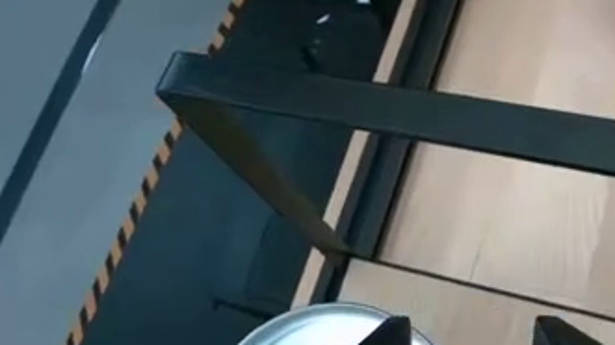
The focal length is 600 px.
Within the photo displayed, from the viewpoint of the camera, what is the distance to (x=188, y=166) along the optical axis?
55.31 inches

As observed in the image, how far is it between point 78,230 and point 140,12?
0.611 metres

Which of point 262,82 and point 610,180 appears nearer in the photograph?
point 262,82

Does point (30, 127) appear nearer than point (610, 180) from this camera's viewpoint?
No

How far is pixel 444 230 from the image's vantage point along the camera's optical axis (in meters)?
0.287

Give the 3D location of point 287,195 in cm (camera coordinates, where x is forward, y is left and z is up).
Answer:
(19.7, 0.6, -0.8)

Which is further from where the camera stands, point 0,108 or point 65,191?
point 0,108

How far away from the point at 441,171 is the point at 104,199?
50.24 inches

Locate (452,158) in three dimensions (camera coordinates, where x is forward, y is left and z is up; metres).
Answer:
(0.303, -0.074, 0.007)

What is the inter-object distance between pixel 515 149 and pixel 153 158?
1416 millimetres

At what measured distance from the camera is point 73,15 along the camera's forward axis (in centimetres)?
179.7

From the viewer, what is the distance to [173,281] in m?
1.290

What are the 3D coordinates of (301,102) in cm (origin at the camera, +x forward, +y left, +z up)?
(12.6, 0.0, 1.4)

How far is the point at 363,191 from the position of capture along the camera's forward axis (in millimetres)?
292

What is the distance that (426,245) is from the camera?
0.942 feet

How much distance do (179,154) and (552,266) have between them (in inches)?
48.69

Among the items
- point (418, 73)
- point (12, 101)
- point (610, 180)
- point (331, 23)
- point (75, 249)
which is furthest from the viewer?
point (12, 101)

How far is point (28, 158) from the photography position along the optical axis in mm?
1610

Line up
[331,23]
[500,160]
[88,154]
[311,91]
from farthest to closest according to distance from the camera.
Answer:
[88,154] > [331,23] > [500,160] > [311,91]

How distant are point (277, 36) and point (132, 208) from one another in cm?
51.4

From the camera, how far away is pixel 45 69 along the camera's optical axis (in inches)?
68.32

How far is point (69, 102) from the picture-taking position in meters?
1.645

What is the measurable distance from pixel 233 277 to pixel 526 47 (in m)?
0.491
